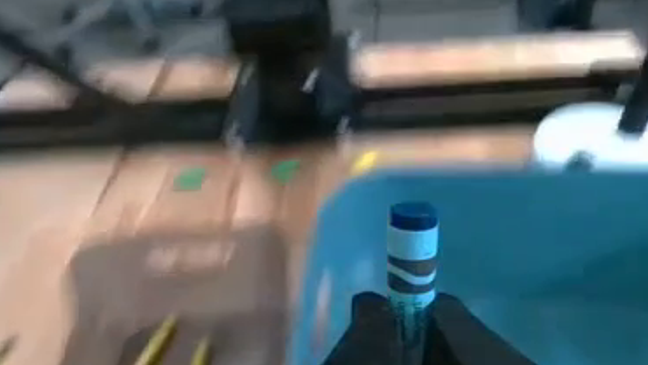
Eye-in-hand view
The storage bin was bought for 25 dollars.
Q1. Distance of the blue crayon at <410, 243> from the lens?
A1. 9.2 cm

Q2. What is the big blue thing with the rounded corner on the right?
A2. A plastic bin

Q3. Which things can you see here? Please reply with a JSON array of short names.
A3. ["crayon", "black gripper", "blue bin", "grey bin", "wooden table", "green markers on the table", "yellow marker on the table", "yellow sticks", "black metal bar", "white round object"]

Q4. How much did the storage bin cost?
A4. 25 dollars

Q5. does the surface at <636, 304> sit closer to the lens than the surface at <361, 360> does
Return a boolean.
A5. false

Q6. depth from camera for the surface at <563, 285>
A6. 37.4 cm

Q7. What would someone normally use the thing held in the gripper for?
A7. Drawing or colouring

